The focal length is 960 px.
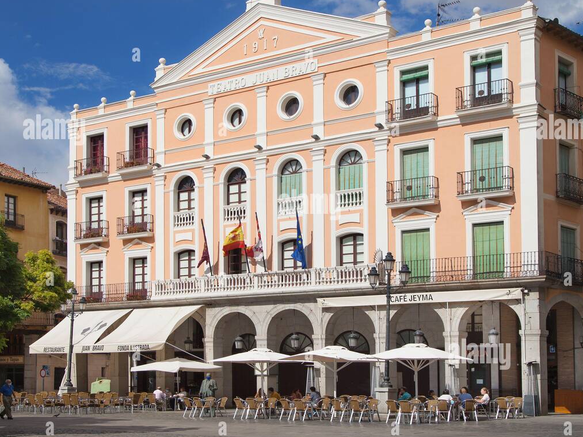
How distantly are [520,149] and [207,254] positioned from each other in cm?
1413

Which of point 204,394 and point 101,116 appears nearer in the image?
point 204,394

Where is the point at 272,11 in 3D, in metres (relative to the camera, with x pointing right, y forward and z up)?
(-0.81, 41.31, 8.91)

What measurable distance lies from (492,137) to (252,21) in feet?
41.9

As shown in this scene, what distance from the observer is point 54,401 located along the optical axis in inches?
1424

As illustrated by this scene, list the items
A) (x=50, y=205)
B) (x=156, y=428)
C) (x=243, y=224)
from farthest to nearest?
(x=50, y=205), (x=243, y=224), (x=156, y=428)

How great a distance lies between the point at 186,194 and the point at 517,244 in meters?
16.2

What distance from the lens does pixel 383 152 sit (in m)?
37.5

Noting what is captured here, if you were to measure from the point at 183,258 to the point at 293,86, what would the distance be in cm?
929

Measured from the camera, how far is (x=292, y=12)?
40537 mm

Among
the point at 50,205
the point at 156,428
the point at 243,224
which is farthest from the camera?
the point at 50,205

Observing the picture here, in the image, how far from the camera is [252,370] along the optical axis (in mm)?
41359

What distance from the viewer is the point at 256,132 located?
41.4 m

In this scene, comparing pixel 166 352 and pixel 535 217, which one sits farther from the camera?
pixel 166 352

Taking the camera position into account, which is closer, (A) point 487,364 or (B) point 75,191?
(A) point 487,364

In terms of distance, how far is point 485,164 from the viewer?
3518cm

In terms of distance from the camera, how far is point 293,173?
132 ft

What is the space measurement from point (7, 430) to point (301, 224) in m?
15.9

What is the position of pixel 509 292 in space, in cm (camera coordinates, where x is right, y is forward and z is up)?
(758, 3324, -258)

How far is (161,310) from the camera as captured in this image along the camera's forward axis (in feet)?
137

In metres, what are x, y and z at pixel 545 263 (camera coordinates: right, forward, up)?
(8.96, 33.57, -1.57)

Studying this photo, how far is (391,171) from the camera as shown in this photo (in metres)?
37.4

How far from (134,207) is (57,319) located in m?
10.0
